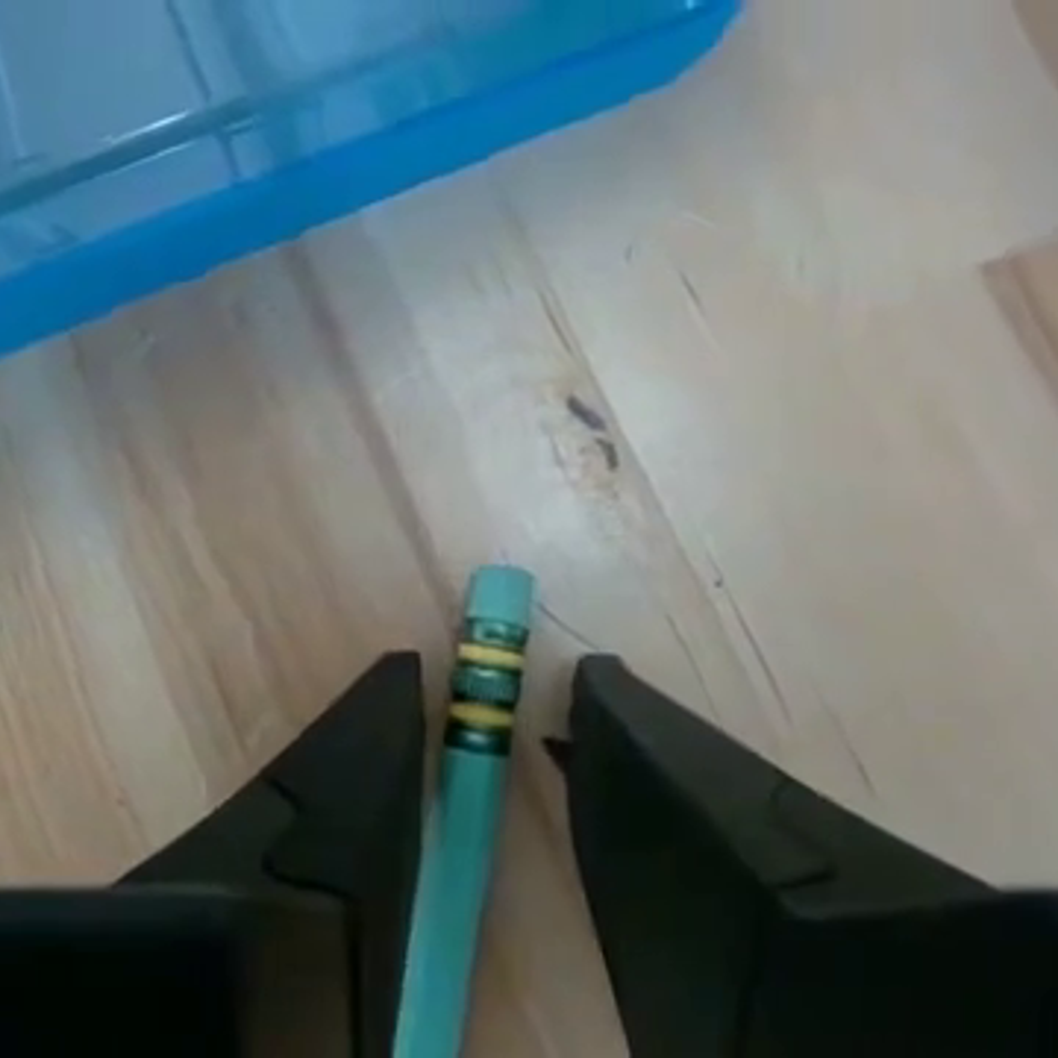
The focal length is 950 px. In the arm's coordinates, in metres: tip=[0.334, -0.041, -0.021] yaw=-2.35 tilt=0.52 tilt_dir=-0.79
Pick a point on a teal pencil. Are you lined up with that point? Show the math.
Teal pencil: at (471, 794)
Spot straight below the gripper: (497, 694)
Gap right in the picture: about -0.004 m
Gap up in the picture: about -0.010 m
Picture right, in the arm's axes = (cos(yaw), sin(yaw)) = (cos(-2.35), sin(-2.35)) = (-0.703, -0.711)
Picture up, in the arm's axes = (-sin(yaw), cos(yaw)) = (0.711, -0.703)
Move = gap right * picture right + gap up * picture up = -0.004 * (-0.703, -0.711) + (-0.010) * (0.711, -0.703) = (-0.004, 0.010) m
Goal = tip + move = (0.334, -0.041) + (-0.004, 0.010) = (0.330, -0.031) m
Length of the move = sqrt((-0.004)^2 + 0.010^2) = 0.011 m
Lined up (within 0.02 m)? 0.011 < 0.02, so yes
